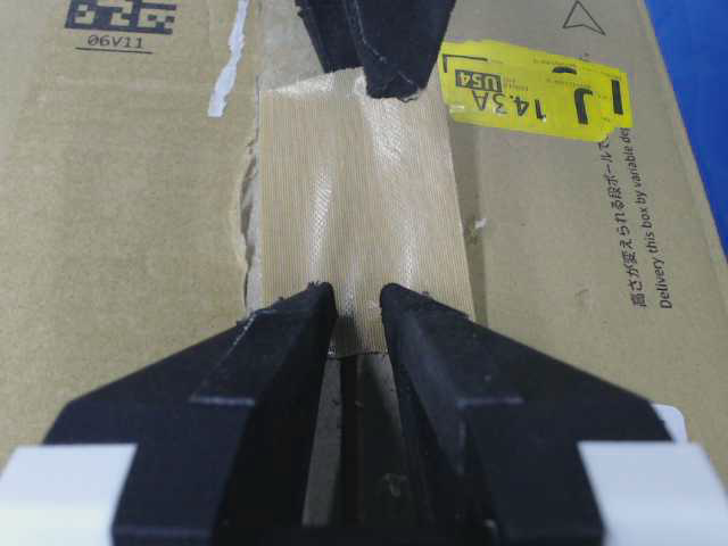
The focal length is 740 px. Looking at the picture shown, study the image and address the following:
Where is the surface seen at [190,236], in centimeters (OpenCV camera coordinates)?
(-4.2, -1.2, 18.2)

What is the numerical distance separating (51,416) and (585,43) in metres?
0.189

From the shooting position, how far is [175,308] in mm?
173

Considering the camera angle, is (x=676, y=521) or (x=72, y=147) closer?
(x=676, y=521)

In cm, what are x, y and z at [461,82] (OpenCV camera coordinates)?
(3.0, -5.8, 21.4)

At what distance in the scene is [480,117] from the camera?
210mm

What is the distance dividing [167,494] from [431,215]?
0.398ft

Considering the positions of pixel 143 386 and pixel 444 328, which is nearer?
pixel 143 386

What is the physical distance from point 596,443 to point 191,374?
5.7cm

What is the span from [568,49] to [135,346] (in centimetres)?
15.8

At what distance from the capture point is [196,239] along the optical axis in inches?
7.16

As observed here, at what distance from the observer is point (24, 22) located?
0.212 m

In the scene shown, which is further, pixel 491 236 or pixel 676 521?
pixel 491 236

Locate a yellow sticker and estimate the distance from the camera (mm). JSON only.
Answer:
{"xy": [535, 96], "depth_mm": 218}

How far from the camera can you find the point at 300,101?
0.197m

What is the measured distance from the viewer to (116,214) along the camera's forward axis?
184 mm

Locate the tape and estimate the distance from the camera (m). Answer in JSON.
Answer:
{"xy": [354, 193], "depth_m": 0.187}

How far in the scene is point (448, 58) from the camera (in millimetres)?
217

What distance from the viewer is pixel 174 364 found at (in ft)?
0.372
